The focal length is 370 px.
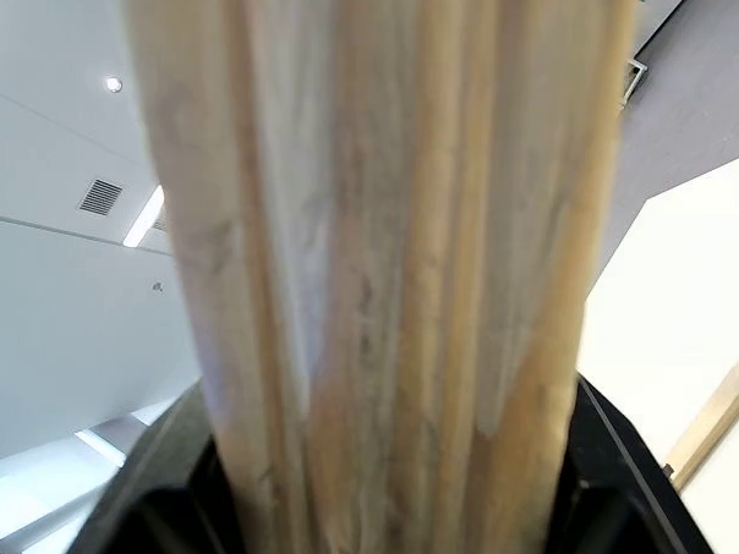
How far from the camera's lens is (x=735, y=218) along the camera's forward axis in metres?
0.425

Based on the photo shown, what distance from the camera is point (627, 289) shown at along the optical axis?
0.584 metres

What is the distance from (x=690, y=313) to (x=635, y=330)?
90 mm

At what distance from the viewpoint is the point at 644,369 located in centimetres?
43.0

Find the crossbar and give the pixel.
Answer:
(394, 279)

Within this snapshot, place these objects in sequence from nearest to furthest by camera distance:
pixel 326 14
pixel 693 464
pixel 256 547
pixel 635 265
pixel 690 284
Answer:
pixel 326 14
pixel 256 547
pixel 693 464
pixel 690 284
pixel 635 265

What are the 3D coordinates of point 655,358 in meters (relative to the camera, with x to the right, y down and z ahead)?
(0.337, 0.097, 0.423)

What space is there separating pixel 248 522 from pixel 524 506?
0.147 feet

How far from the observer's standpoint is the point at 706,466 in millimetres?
284

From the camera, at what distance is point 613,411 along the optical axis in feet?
0.209

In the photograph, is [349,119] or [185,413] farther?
[185,413]

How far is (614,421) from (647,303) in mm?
563

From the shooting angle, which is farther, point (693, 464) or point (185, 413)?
point (693, 464)

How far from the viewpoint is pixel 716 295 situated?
387mm

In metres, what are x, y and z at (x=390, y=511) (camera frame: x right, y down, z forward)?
(0.004, 0.039, 0.060)

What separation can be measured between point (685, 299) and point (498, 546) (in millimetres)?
519

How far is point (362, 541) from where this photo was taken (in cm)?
6.1

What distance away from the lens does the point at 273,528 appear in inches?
2.37
